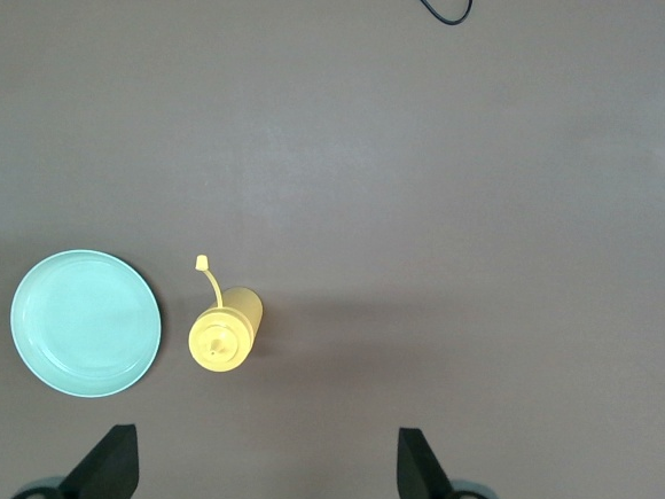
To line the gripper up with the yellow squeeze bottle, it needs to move 6.2 cm to the left.
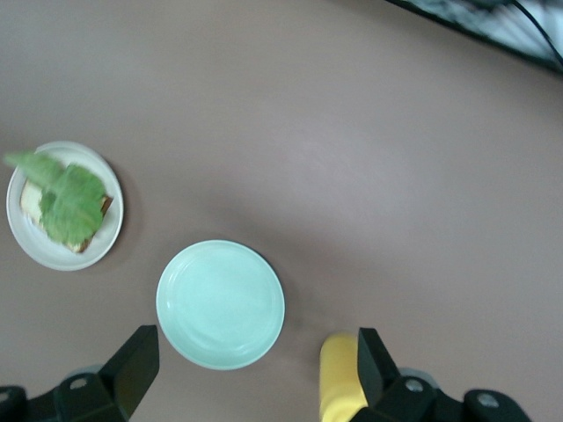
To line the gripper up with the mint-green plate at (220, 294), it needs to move 8.4 cm to the left.
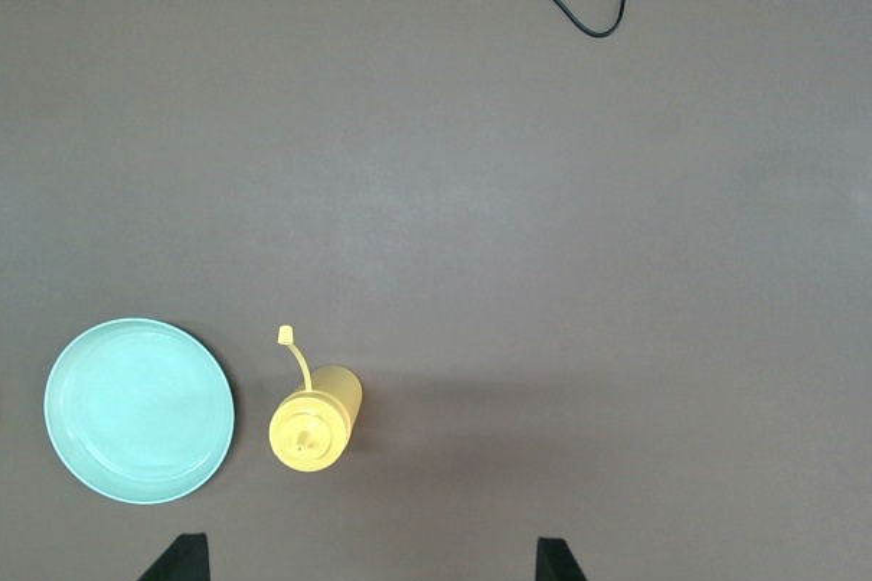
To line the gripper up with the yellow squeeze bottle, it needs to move 6.5 cm to the left.
